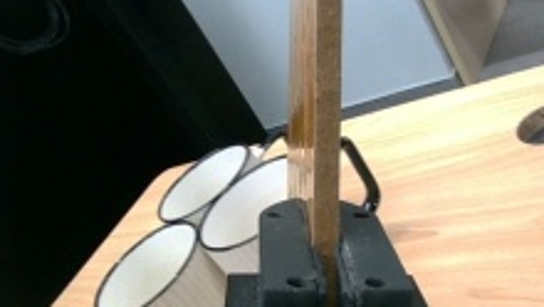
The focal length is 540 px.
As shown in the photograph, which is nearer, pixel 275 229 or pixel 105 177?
pixel 275 229

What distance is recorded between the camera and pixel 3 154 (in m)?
1.460

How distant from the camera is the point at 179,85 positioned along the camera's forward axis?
1.717 metres

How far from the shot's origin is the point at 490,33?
5.997 ft

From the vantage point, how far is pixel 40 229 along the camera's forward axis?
1499 mm

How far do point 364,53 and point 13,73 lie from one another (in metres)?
1.038

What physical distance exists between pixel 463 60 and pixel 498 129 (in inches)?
51.53

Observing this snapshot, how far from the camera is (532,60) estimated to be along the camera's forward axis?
5.187ft

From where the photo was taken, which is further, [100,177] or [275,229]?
[100,177]

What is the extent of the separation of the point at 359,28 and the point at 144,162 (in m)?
0.805

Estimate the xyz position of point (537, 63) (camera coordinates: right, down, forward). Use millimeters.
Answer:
(753, -252, 1557)

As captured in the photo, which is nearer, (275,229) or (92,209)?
(275,229)

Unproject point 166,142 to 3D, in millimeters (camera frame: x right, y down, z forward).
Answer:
(-359, -34, 1850)

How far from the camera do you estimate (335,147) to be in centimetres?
8.3

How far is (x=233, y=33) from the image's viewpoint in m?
1.898

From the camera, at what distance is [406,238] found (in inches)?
14.80

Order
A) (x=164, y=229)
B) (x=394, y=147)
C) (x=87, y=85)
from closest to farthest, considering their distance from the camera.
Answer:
(x=164, y=229), (x=394, y=147), (x=87, y=85)

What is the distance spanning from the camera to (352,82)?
1.816 m

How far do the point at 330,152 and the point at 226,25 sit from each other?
186.6cm

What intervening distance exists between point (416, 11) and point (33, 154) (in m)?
1.160

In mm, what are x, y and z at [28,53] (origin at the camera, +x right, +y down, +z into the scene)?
(-698, -284, 1567)

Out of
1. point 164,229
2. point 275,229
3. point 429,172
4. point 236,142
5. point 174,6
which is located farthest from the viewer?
point 236,142

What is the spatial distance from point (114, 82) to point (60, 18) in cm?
24.1
